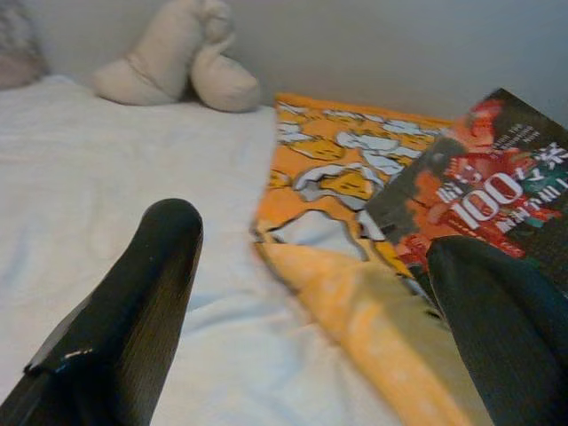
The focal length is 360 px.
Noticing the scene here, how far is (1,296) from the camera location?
327 mm

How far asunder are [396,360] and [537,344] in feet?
0.860

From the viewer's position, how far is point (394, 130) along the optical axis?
1062mm

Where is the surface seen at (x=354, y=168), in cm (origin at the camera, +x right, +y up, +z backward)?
(13.4, 9.3, -72.8)

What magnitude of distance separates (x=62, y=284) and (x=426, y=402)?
34.3cm

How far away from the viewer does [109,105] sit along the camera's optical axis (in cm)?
92.0

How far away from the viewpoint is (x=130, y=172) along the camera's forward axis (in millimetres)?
602

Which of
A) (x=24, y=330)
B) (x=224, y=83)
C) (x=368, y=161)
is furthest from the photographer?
(x=224, y=83)

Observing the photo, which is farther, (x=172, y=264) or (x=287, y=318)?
(x=287, y=318)

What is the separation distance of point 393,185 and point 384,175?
0.438 meters

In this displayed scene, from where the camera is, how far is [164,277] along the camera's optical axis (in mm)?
73

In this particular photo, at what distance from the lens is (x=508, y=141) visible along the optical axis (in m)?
0.254

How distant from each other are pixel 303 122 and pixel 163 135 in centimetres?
39.4

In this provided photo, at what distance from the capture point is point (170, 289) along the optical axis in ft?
0.255

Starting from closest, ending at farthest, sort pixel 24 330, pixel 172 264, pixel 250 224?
pixel 172 264, pixel 24 330, pixel 250 224

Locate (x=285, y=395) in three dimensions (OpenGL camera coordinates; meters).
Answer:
(-0.002, -0.141, -0.282)

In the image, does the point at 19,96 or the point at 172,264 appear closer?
the point at 172,264

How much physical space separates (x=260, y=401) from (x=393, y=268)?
22.7 centimetres

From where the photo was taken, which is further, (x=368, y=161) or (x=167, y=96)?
(x=167, y=96)

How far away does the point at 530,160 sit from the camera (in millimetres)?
243

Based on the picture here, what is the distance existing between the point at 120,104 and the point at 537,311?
1043 mm

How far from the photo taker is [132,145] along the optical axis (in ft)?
2.340

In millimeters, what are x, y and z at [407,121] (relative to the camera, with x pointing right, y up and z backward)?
(398, 311, -1200)
